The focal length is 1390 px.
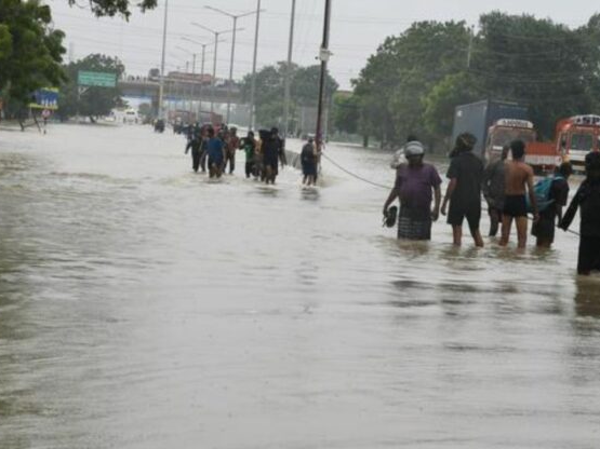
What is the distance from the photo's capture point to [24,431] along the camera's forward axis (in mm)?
6813

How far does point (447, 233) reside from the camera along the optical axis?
73.5ft

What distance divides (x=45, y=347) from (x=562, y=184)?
11.9 m

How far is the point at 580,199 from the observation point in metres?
15.5

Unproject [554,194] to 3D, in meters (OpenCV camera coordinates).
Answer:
(3.67, -0.43, 20.06)

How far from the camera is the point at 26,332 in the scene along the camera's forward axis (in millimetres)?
9936

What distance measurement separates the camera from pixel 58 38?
2403 inches

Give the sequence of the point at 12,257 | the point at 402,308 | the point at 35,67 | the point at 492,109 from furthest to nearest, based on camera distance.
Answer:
the point at 492,109
the point at 35,67
the point at 12,257
the point at 402,308

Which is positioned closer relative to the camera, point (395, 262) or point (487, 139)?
point (395, 262)

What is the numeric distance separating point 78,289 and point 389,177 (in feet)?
134

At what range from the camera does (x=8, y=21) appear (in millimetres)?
56901

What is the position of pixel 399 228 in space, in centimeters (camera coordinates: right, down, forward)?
(142, 5, 1986)

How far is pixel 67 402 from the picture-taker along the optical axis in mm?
7545

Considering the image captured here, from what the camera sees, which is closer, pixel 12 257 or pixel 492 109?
pixel 12 257

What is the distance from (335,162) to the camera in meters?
71.5

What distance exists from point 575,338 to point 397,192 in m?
8.54

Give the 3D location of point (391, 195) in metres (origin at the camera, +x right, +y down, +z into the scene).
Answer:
(1.27, -0.40, 19.29)

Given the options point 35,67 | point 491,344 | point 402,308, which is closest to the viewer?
point 491,344

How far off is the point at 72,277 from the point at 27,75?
149 ft

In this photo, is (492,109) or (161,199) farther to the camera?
(492,109)

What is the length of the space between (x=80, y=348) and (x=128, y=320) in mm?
1452

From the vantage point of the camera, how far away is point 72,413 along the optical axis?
7.24 metres

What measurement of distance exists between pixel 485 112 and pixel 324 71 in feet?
69.7
